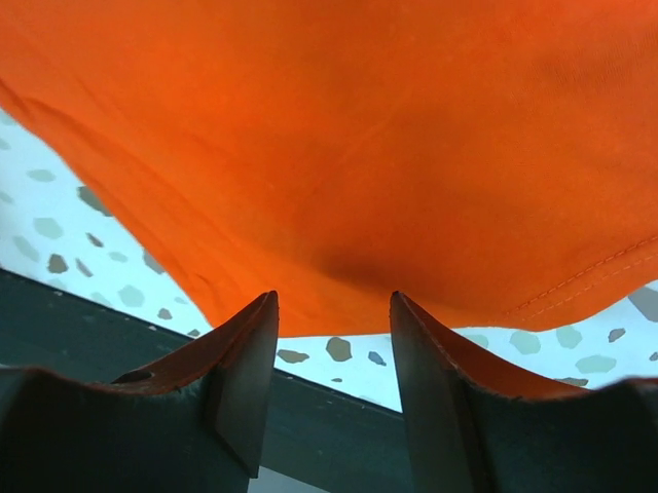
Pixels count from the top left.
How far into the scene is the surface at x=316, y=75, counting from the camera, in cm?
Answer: approximately 13.9 cm
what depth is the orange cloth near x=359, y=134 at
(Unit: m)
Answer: approximately 0.146 m
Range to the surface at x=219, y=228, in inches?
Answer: approximately 7.2 in
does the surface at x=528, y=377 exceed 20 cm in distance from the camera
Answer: no
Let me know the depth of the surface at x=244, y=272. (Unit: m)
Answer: approximately 0.195 m
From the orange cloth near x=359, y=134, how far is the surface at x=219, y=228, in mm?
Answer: approximately 78 mm
